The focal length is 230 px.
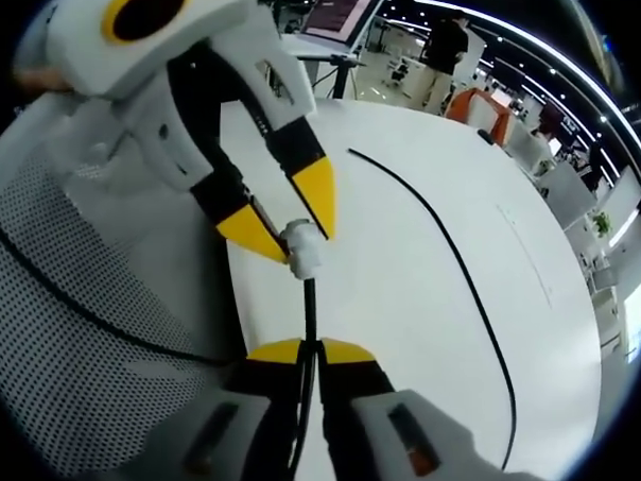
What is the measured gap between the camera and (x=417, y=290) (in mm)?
246

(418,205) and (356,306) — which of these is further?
(418,205)

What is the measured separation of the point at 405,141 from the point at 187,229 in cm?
48.2

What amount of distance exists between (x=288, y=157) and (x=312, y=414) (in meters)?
0.202

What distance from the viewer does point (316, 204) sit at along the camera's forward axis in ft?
0.381

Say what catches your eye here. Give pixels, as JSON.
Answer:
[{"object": "little white cable gland", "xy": [301, 248]}]

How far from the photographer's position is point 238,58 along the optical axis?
63 mm

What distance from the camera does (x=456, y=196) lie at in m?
0.379

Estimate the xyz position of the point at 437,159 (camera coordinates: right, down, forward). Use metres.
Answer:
(0.277, -0.189, 0.451)

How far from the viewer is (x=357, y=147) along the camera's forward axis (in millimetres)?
400

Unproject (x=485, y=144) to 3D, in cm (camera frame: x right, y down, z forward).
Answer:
(69.2, -39.7, 68.3)

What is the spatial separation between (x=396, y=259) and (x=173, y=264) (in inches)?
10.40

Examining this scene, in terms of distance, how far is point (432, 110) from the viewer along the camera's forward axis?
99.78 inches

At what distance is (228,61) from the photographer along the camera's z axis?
0.205 feet

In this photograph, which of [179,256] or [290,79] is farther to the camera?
[179,256]

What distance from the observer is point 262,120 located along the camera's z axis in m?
0.084

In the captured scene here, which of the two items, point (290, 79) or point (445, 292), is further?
point (445, 292)

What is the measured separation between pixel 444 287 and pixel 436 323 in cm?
5.3
